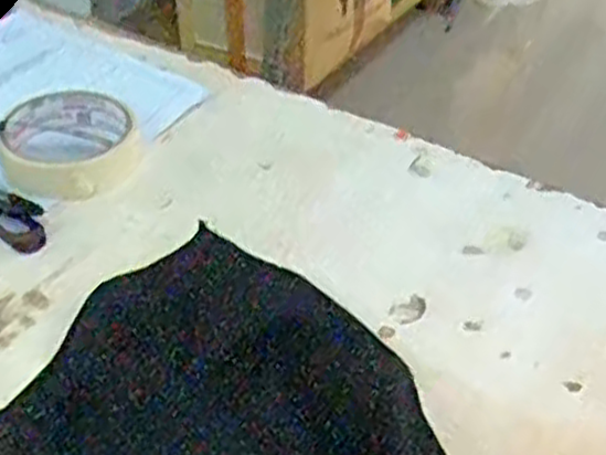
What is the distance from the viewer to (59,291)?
0.454 meters

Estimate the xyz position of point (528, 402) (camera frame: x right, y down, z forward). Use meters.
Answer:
(0.110, 0.086, 0.407)

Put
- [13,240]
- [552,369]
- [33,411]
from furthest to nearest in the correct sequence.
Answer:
[13,240], [552,369], [33,411]

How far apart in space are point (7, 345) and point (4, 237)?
0.080 m

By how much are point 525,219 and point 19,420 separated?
0.306 meters

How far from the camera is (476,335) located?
0.434 metres

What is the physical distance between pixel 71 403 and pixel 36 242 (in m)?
0.125

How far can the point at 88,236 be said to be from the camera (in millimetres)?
485

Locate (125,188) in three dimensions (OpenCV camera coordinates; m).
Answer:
(-0.111, -0.025, 0.519)

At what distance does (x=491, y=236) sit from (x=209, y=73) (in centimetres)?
26.1

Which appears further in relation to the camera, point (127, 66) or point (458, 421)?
point (127, 66)

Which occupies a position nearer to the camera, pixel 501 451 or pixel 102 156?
pixel 501 451

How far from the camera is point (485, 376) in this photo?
0.416 meters

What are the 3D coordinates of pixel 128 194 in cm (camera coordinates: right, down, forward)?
(-10.9, -2.0, 51.6)

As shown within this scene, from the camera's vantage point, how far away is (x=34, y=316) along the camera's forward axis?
0.434m

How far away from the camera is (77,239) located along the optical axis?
1.581ft

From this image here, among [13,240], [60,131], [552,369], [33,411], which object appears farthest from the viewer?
[60,131]

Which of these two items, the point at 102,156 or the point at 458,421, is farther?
the point at 102,156

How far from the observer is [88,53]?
657 mm

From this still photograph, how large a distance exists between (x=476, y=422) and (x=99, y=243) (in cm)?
23.5

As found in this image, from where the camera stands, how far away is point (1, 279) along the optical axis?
453 mm

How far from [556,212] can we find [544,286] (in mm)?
72

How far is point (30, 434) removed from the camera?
14.65 inches
